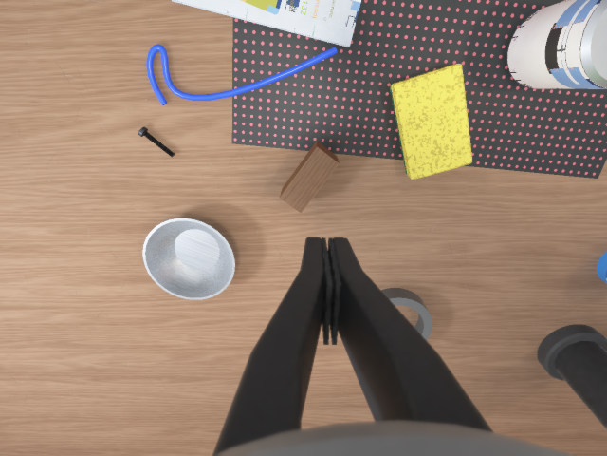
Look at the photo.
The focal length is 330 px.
Query: How much is the distance from the bolt near (155, 141) to the sponge near (432, 121)? No need to be exact.
Result: 307 mm
Query: The bowl near (189, 258) to the block near (309, 177), how far? No need to be exact.
Result: 204 mm
Query: Say how far the can near (561, 47) is from the spot at (127, 247). No need to be exact.
Result: 505 mm
Query: distance between the spot at (520, 180) and the spot at (597, 7)? No need to be exact.
Result: 193 mm
Query: Measure the spot at (574, 190) to the spot at (243, 57), straight line. No need to be exact.
Result: 413 mm
Query: Tell me the distance from the camera to the can near (561, 47). No need to be exact.
Result: 266 mm
